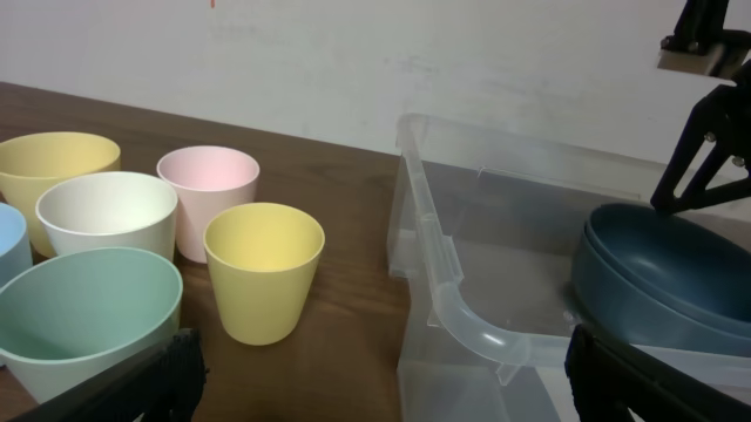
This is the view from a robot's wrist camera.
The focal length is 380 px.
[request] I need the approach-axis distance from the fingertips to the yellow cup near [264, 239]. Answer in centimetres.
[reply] In the pointing direction, the distance still to close between the jaws and the yellow cup near [264, 239] is 18.3 cm.
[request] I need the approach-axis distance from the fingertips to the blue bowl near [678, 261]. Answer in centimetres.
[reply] In the pointing direction, the distance still to close between the jaws and the blue bowl near [678, 261] is 26.1 cm.
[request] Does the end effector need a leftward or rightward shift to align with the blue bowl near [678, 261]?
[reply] To reach the blue bowl near [678, 261], the hand has to go right.
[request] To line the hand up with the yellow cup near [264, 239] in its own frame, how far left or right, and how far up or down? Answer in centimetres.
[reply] Aligning the claw with the yellow cup near [264, 239] in the gripper's own frame takes 8.7 cm left and 7.6 cm down.
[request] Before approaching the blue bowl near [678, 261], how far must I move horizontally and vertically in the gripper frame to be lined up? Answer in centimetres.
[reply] The in-plane displacement from the gripper axis to the blue bowl near [678, 261] amounts to 31.4 cm right and 14.8 cm down.
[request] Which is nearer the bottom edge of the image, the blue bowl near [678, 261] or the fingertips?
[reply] The fingertips are nearer the bottom of the image than the blue bowl near [678, 261].
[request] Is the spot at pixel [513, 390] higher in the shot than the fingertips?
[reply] No.
